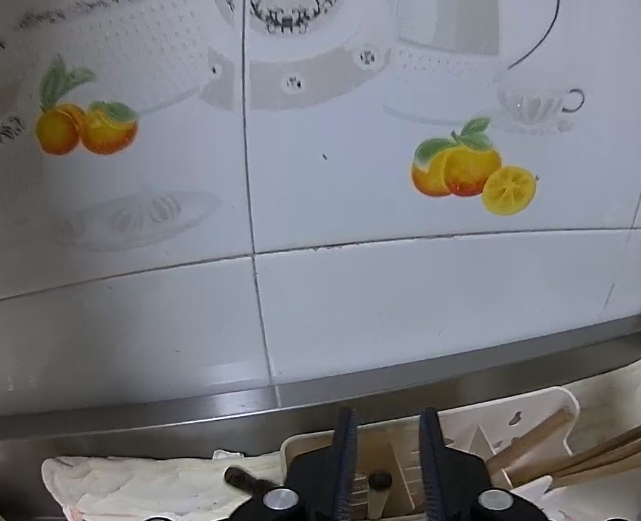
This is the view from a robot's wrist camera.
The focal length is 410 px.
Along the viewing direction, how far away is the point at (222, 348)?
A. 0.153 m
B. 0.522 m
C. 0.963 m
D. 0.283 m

D

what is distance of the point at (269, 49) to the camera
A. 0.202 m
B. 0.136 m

A

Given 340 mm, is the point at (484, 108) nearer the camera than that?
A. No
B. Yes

B

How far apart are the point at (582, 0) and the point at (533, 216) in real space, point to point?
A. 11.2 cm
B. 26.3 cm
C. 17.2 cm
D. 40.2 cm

C

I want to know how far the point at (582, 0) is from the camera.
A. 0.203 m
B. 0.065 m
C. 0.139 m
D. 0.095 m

A

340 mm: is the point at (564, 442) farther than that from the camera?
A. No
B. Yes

A

